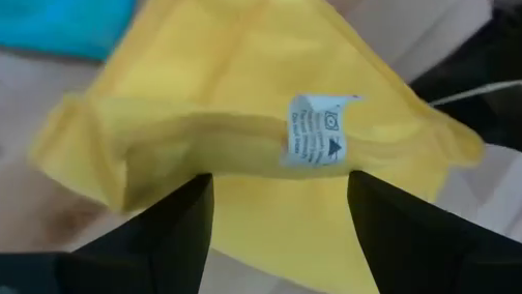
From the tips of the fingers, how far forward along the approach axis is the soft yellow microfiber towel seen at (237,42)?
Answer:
2.3 inches
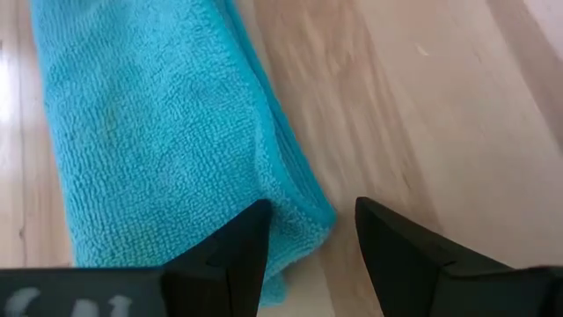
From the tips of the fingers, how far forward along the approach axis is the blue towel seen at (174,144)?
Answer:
0.9 inches
